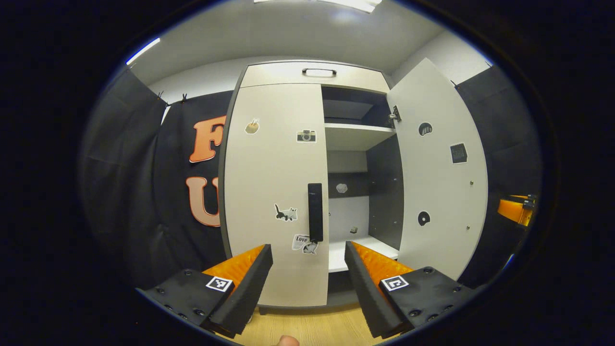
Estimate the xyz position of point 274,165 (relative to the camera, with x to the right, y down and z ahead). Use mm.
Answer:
(-76, -27, 354)

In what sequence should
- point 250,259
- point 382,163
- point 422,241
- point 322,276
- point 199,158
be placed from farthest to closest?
point 199,158, point 382,163, point 322,276, point 422,241, point 250,259

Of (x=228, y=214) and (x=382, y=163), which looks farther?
(x=382, y=163)

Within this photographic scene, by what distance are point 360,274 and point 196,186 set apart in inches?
37.05

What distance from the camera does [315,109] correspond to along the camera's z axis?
1.246 feet

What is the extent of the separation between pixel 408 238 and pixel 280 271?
36.9 centimetres

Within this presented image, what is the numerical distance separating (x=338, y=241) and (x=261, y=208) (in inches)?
17.20

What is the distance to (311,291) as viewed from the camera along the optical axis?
0.320 m

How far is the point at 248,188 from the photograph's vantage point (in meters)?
0.343

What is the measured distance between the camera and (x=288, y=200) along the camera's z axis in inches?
13.61

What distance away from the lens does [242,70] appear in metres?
0.398

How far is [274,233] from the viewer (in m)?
0.335

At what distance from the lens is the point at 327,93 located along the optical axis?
445 mm

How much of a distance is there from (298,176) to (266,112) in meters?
0.215

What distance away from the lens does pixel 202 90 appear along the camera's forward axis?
119.0 cm

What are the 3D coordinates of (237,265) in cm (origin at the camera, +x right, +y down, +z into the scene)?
(-5.5, 8.2, 9.4)

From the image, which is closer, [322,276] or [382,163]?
[322,276]

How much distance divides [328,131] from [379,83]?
30.3 cm

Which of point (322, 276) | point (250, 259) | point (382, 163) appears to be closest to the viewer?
point (250, 259)

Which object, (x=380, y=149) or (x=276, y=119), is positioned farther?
(x=380, y=149)

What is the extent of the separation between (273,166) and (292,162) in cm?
4.7

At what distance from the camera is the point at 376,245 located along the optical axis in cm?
49.6

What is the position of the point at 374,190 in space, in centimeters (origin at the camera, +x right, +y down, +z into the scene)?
(29.1, 7.6, 61.4)
